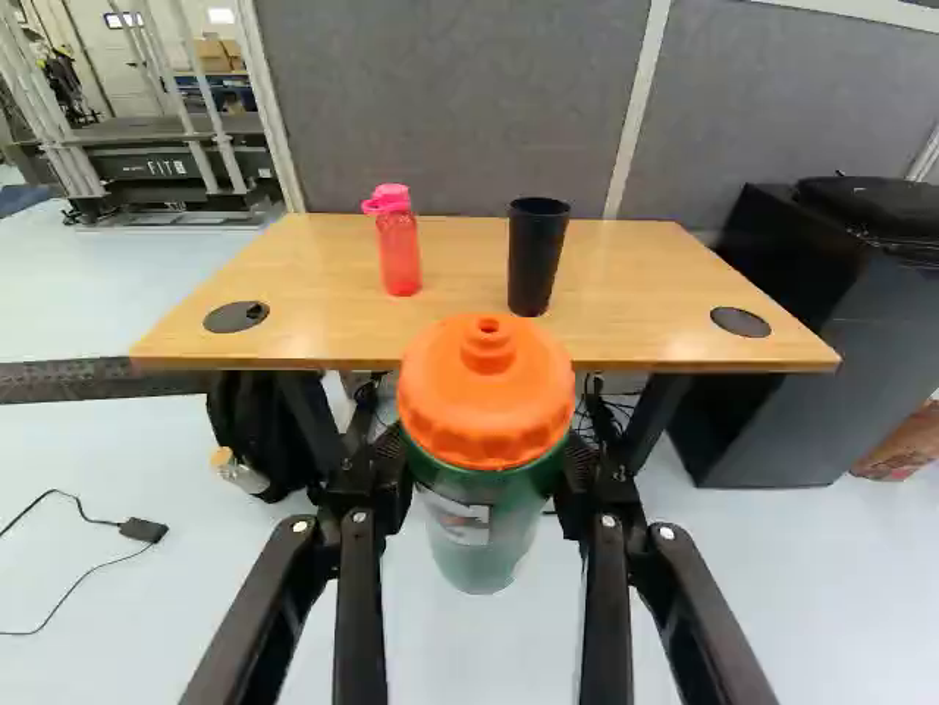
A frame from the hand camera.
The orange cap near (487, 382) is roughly 6.3 centimetres across.
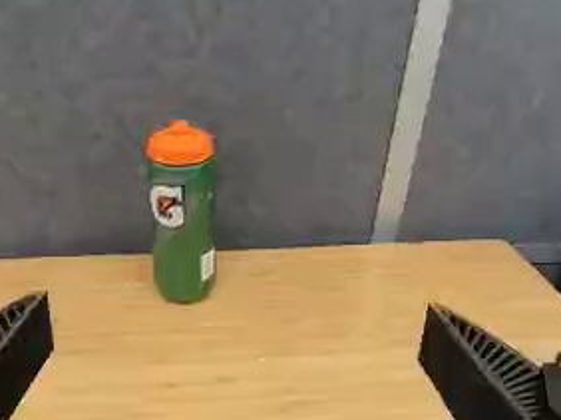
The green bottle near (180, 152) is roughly 6.4 centimetres across.
